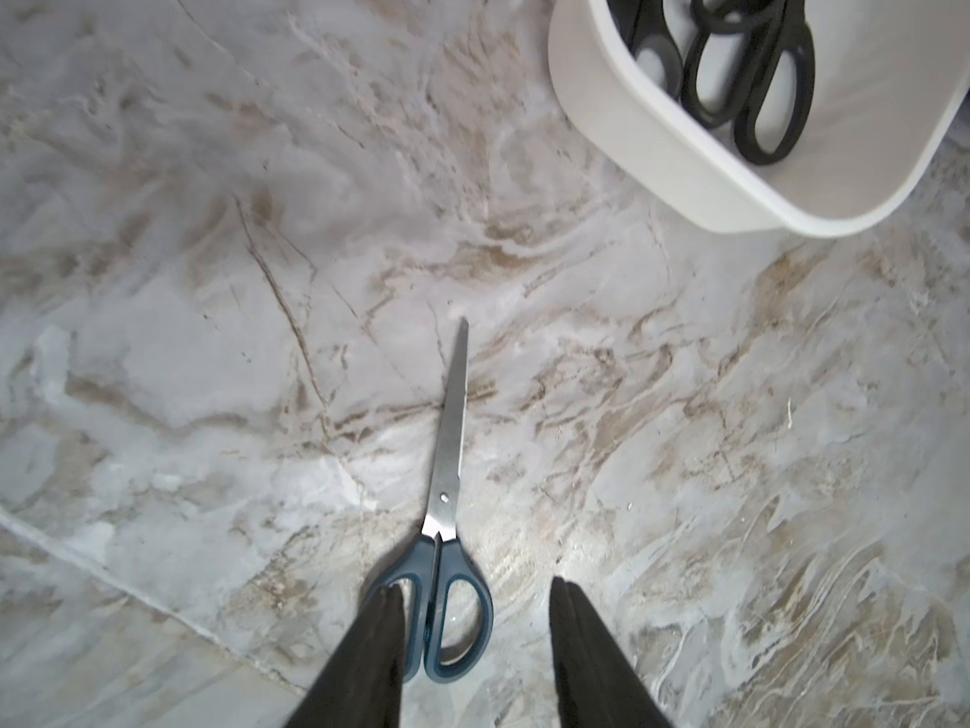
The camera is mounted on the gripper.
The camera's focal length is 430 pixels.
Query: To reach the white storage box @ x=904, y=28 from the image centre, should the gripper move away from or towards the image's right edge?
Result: Towards
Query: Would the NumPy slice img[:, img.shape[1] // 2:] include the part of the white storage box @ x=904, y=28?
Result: Yes
